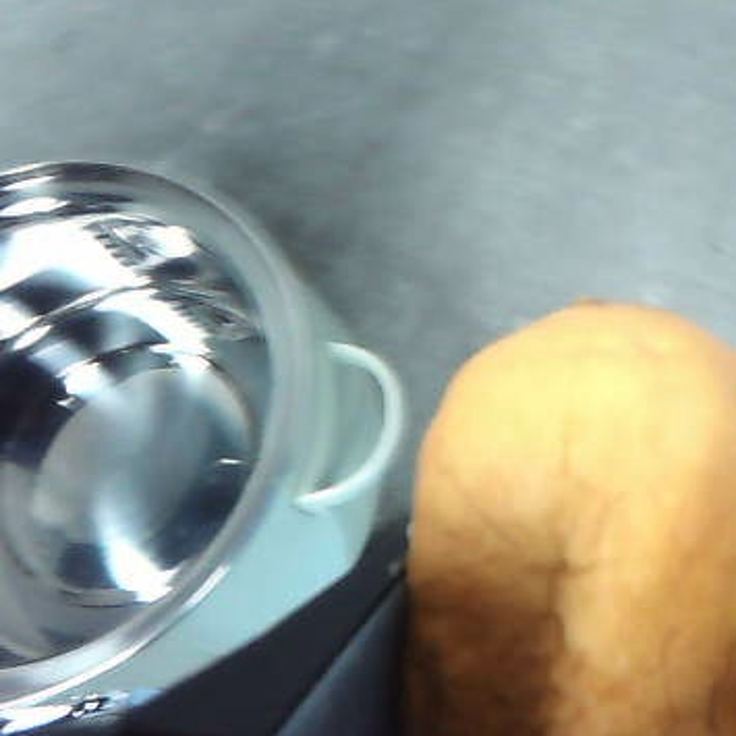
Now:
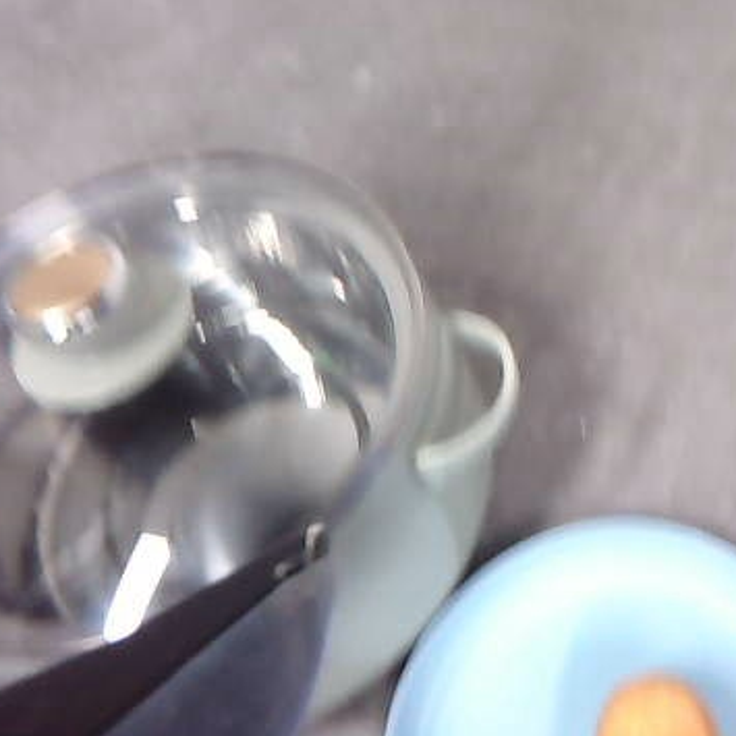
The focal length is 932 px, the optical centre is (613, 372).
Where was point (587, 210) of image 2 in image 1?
[483, 165]
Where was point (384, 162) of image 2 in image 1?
[266, 95]
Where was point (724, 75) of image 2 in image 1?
[631, 10]
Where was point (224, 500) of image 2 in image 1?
[111, 485]
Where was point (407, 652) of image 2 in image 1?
hidden
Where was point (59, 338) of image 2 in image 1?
out of view
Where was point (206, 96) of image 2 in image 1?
[66, 0]
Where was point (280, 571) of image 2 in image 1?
on the gripper
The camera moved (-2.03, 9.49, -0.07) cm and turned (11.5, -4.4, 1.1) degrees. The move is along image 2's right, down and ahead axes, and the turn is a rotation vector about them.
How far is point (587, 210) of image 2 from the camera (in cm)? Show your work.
Match in image 1: (483, 165)
Lens distortion: small
With the camera's turn undone = (483, 165) rotated by (-11.5, 4.4, -1.1) degrees = (556, 358)
Parallax in y = 358 - 210 = 148 px
Pixels from centre = 358 - 372 = -14 px
Depth = (focal length * move down - pixels from centre * move ahead) / parallax = (932 * 9.49 - (-14) * (-0.07)) / 148 = (8844.68 - 0.98) / 148 = 8843.7 / 148 = 59.8 cm
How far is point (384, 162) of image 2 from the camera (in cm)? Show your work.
Match in image 1: (266, 95)
Lens distortion: small
With the camera's turn undone = (266, 95) rotated by (-11.5, 4.4, -1.1) degrees = (353, 299)
Parallax in y = 299 - 162 = 137 px
Pixels from centre = 299 - 372 = -73 px
Depth = (focal length * move down - pixels from centre * move ahead) / parallax = (932 * 9.49 - (-73) * (-0.07)) / 137 = (8844.68 - 5.11) / 137 = 8839.57 / 137 = 64.5 cm
